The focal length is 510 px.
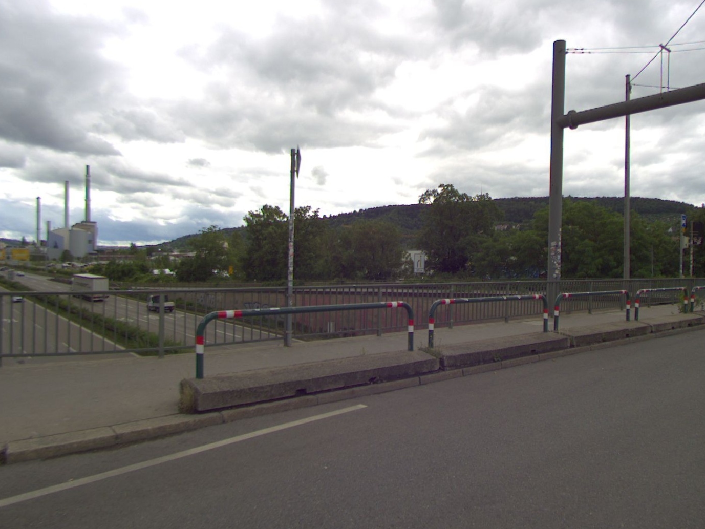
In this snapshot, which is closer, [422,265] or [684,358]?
[684,358]

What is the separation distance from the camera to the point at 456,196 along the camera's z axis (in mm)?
59355

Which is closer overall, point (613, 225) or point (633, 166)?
point (633, 166)

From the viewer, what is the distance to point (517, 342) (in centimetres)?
815

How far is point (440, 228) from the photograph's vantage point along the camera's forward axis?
58.5 meters

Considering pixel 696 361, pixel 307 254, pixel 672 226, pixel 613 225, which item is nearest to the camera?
pixel 696 361

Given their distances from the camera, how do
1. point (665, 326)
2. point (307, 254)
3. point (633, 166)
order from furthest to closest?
point (307, 254) → point (633, 166) → point (665, 326)

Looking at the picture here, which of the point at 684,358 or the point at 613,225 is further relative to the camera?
the point at 613,225

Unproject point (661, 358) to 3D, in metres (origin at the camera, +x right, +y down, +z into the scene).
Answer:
(5.16, 1.51, 8.15)

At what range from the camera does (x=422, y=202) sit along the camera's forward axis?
60.3m

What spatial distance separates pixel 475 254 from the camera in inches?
2035

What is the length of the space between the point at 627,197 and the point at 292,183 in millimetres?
24920

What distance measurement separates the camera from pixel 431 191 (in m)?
60.3

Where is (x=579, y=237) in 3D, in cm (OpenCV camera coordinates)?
(2081, -237, 4526)

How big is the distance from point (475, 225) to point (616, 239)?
1966cm

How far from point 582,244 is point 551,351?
39399 millimetres

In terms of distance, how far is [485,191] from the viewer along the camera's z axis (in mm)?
61611

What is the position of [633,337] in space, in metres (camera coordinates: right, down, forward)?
(5.88, 1.47, 10.25)

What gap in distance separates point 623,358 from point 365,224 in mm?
59729

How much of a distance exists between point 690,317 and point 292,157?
34.8 ft

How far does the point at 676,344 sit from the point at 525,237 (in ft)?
133

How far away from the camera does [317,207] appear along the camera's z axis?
7779cm

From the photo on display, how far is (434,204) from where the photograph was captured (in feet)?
189
